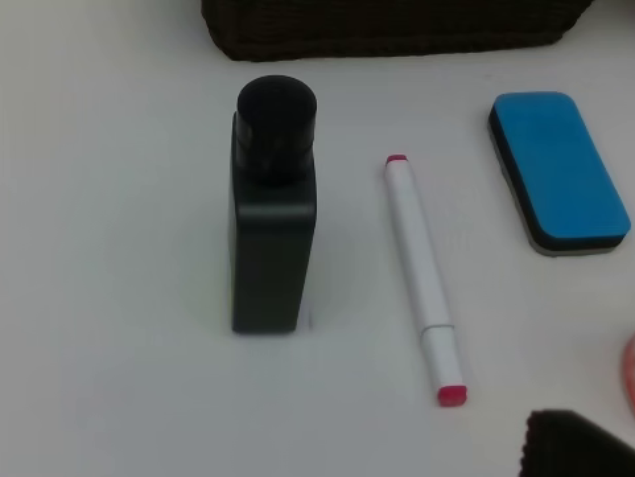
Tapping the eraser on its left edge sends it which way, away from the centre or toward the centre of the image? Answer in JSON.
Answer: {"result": "away from the centre"}
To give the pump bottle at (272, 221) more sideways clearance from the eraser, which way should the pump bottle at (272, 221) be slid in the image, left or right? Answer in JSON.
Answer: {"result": "left"}
